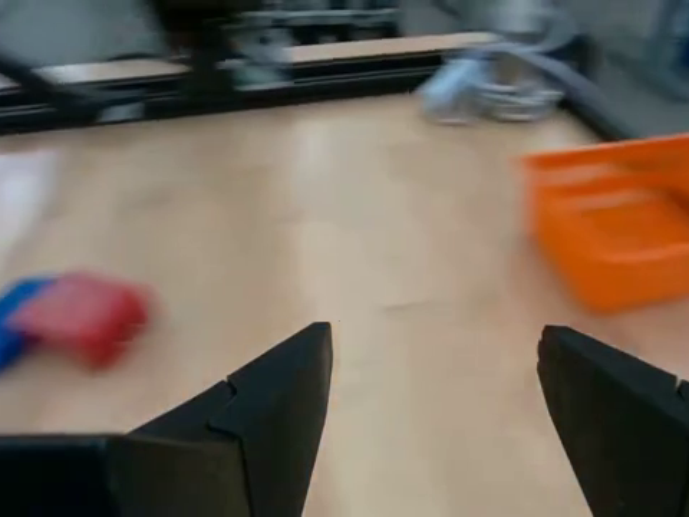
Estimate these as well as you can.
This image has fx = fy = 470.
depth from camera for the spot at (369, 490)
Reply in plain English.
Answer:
Roughly 20.7cm.
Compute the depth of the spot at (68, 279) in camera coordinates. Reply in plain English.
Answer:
Roughly 28.3cm.
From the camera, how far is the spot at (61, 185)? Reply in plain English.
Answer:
Roughly 40.4cm.
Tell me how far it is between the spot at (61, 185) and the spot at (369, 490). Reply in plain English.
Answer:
Approximately 35.5cm.
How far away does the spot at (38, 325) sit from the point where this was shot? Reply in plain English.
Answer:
It's roughly 26.1cm from the lens.
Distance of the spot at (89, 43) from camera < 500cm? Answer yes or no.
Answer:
yes
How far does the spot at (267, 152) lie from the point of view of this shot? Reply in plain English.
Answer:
Close to 43.0cm.
